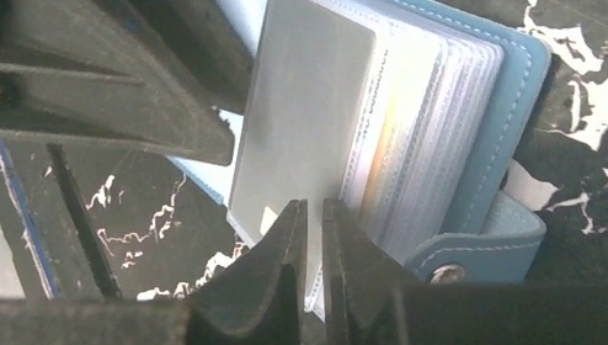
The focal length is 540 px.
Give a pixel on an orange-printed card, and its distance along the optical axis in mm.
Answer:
(379, 141), 136 mm

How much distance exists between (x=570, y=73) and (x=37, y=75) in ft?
0.49

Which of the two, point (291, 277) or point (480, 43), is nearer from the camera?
point (291, 277)

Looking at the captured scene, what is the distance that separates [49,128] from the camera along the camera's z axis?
0.540 feet

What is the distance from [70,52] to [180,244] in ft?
0.42

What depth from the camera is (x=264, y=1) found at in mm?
168

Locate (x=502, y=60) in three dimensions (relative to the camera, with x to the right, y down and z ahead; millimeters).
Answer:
(50, -28, 130)

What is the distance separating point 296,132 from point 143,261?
0.16 metres

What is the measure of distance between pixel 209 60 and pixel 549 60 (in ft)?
0.35

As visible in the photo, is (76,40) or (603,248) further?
(76,40)

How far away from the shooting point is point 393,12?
0.14 metres

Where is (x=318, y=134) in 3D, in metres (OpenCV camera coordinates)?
(0.004, -0.011, 0.154)

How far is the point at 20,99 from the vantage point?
0.17 metres

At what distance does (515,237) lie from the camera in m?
0.13

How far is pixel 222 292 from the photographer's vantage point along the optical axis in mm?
83

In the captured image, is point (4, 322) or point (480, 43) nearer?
point (4, 322)

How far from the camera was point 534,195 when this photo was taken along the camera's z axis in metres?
0.14

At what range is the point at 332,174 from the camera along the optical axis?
5.92 inches
